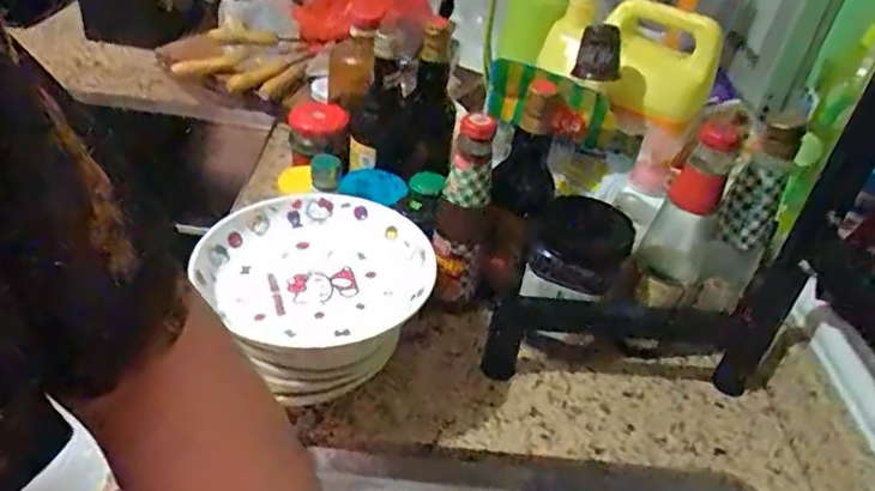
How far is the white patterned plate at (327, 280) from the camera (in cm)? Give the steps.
Edges: (188, 271), (436, 271)
True size ≈ 21.8 cm
Size in the image = 436 − 188 = 248 px
Focal length ≈ 670 px
Distance from the camera = focal length × true size / size in the image = 670 × 21.8 / 248 = 58.9 cm
